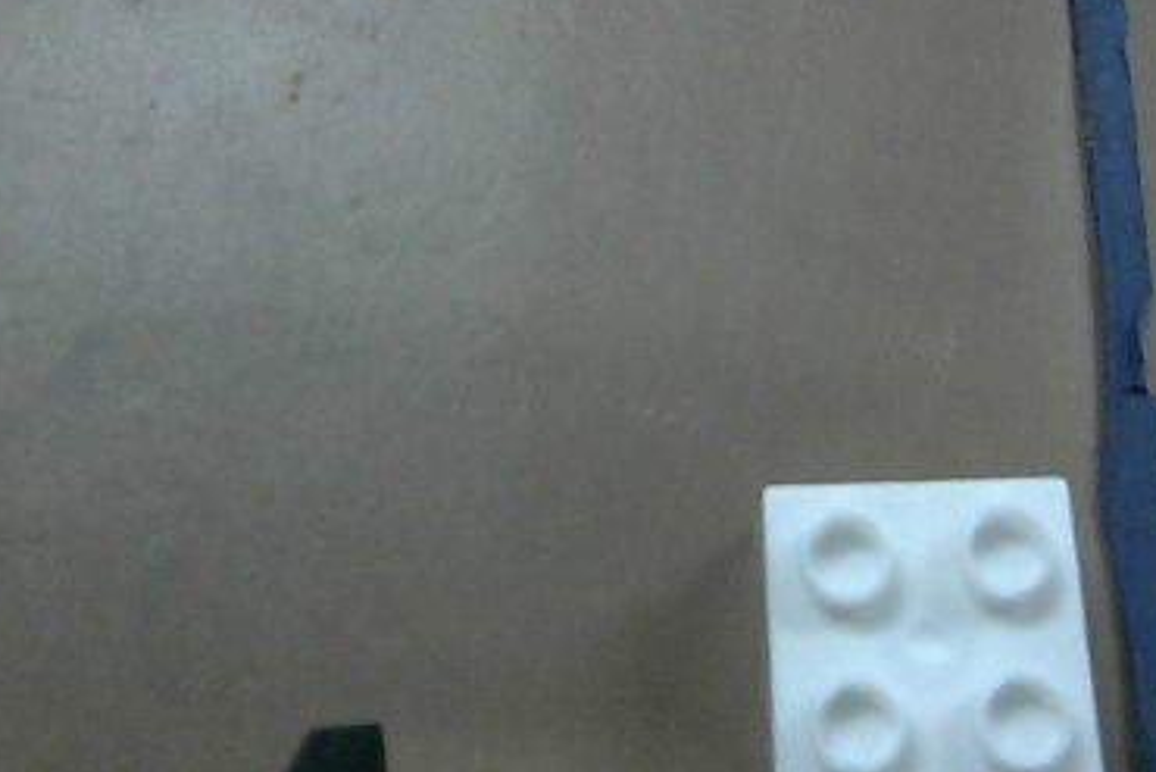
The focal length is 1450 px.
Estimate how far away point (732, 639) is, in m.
0.17
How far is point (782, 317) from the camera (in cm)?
18.0
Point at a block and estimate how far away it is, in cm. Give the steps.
Location: (932, 689)
Endpoints: (769, 654), (1084, 639)
Size in the image = √((1084 − 769)² + (654 − 639)²) = 315 px
Actual size ≈ 3.2 cm
Depth = focal length × actual size / size in the image = 1450 × 3.2 / 315 = 14.7 cm
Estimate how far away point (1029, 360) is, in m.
0.18
